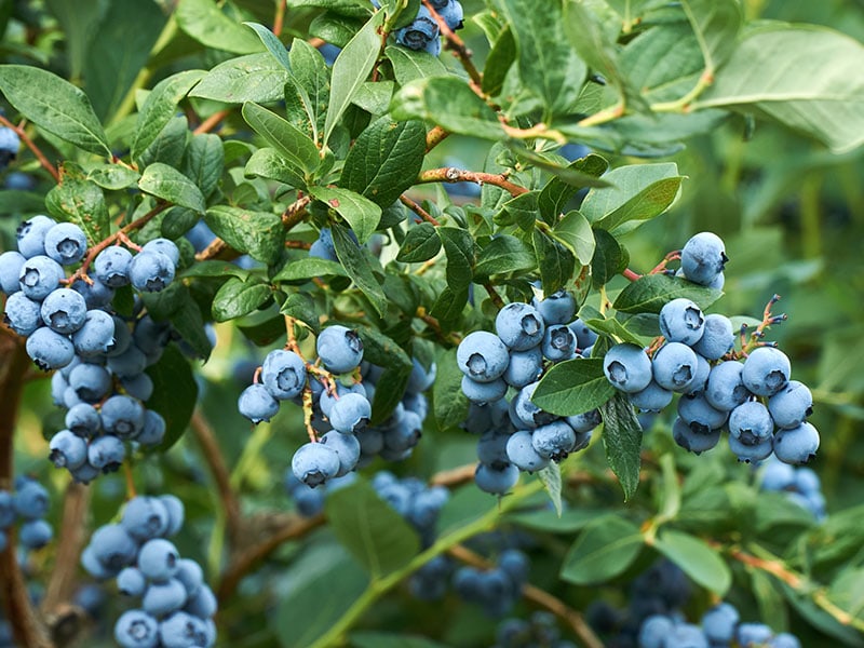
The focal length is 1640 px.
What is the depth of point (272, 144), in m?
0.49
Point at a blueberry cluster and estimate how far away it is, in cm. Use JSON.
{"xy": [716, 377], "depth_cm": 49.0}
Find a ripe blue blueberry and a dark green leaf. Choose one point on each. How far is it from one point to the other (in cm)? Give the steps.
Ripe blue blueberry: at (482, 356), depth ≈ 49.3 cm
Dark green leaf: at (662, 294), depth ≈ 50.1 cm
Offset across the image ≈ 5.9 cm
Depth offset = 50.1 - 49.3 = 0.8 cm
Distance = sqrt(offset across the image^2 + depth offset^2) = sqrt(5.9^2 + 0.8^2) = 6.0 cm
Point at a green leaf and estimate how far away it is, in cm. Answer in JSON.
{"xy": [352, 70], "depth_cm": 49.4}
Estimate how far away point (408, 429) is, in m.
0.56
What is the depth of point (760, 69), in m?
0.44
